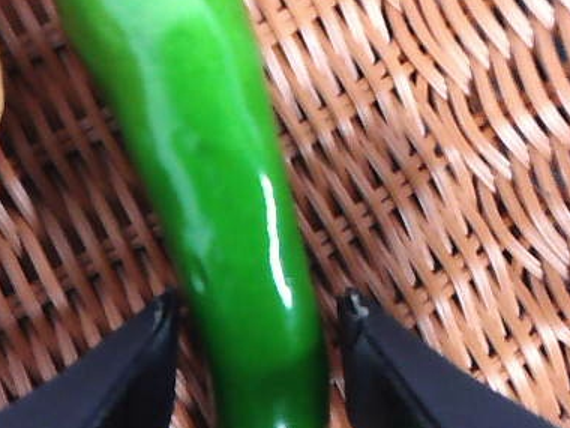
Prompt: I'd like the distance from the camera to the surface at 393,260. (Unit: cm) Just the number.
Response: 14.7

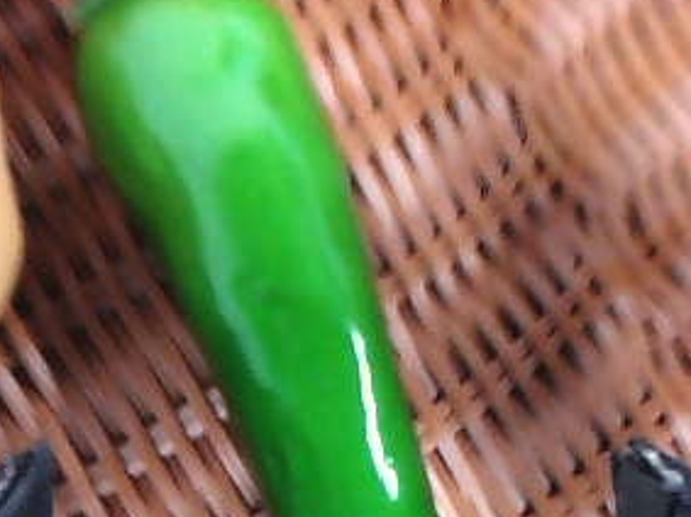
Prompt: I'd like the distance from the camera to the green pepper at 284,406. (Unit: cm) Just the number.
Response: 15.1

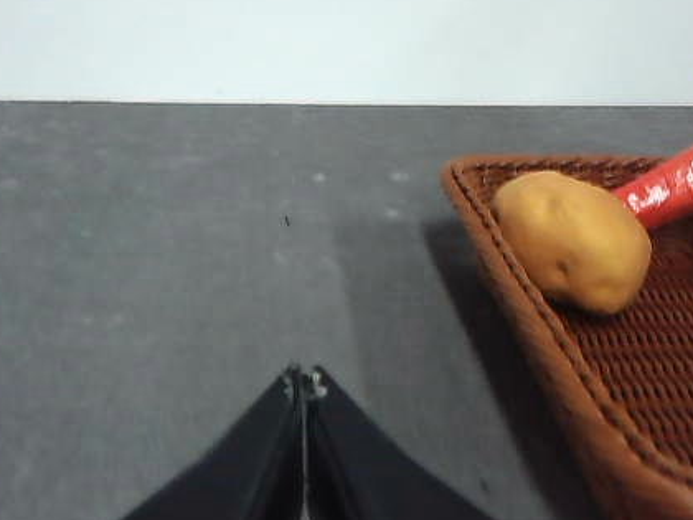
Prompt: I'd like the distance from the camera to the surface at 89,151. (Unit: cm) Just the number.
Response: 61.1

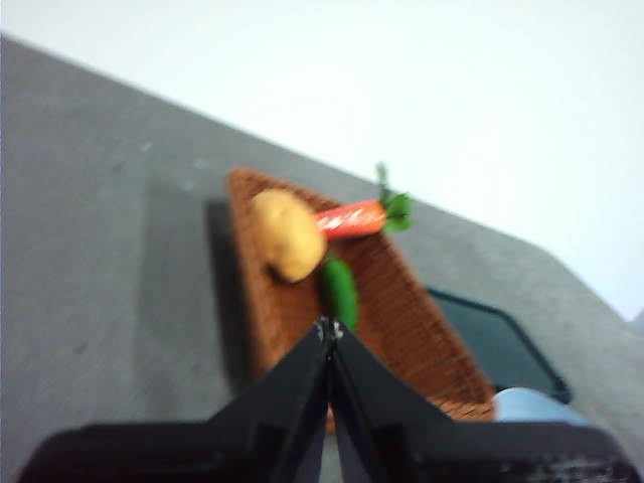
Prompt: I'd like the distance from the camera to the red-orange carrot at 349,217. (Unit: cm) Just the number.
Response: 50.0

